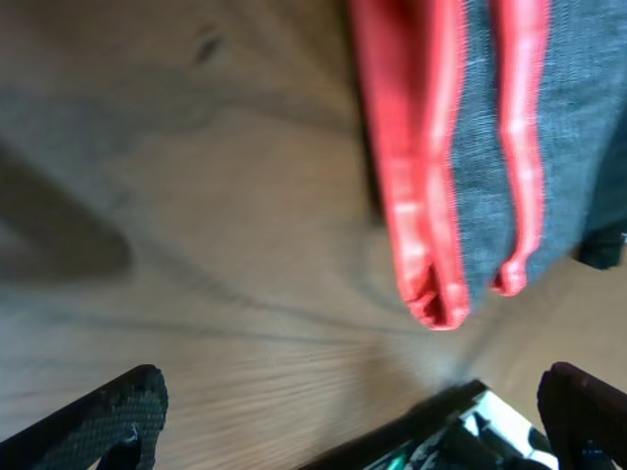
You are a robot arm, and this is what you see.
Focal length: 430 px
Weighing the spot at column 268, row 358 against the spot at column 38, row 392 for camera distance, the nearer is the spot at column 38, row 392.
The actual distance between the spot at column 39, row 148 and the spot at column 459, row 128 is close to 9.8 centimeters.
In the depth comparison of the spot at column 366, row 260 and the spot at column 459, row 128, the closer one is the spot at column 459, row 128.
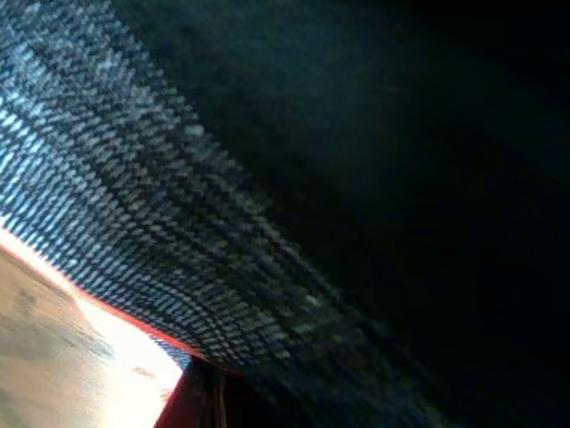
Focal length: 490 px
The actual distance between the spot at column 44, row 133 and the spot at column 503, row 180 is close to 8.8 centimeters.
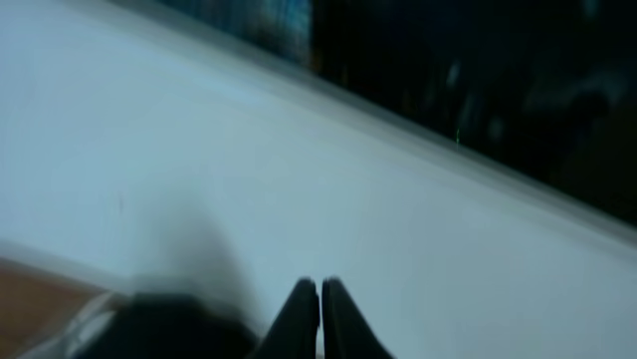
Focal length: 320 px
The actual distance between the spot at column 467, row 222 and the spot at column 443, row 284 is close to 10.2 centimeters.
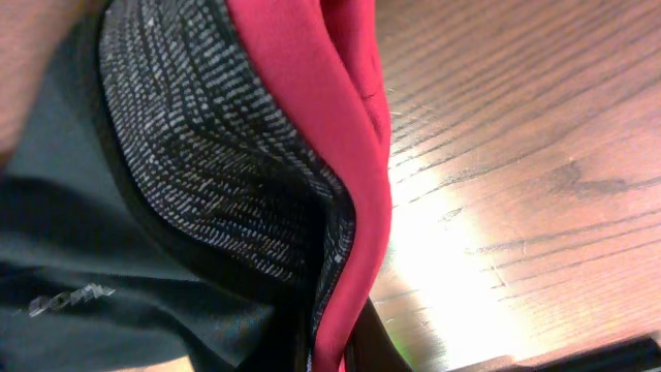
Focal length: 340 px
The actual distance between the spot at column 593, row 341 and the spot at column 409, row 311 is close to 16.0 centimeters.
